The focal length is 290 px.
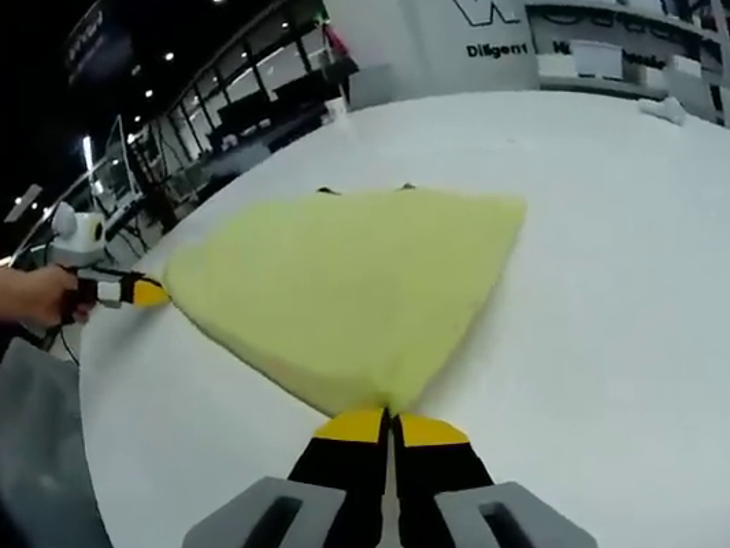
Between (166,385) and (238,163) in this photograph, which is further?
(238,163)

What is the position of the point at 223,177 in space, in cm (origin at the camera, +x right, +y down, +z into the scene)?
(-140.2, -94.8, 251.3)

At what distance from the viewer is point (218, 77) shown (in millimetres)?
3937

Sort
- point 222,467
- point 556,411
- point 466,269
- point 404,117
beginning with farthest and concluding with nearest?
1. point 404,117
2. point 466,269
3. point 222,467
4. point 556,411

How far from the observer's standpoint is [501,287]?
160 mm

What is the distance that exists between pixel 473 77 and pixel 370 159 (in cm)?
232.8

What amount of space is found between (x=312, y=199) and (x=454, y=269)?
216mm

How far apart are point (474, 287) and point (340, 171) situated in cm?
32.7

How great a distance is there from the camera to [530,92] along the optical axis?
0.63 meters

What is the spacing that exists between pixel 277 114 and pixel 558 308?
10.542 feet

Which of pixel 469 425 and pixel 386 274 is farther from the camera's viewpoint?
pixel 386 274

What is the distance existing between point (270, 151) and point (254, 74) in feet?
9.55

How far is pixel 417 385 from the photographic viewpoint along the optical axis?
0.13 meters

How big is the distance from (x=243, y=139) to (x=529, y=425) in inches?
115.39

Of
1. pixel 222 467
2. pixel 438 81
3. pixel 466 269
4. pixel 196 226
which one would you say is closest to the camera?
pixel 222 467

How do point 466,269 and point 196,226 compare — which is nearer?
point 466,269

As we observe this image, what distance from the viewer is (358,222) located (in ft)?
0.84

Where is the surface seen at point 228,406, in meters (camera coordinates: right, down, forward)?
(-0.089, 0.084, 0.158)

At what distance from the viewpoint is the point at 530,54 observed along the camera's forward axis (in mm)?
1533

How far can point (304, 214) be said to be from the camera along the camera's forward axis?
310 mm

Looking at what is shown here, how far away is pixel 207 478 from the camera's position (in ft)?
0.39

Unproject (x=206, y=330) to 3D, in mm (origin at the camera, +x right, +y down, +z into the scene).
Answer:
(-141, 49, 226)

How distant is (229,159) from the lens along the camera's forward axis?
2.33 m
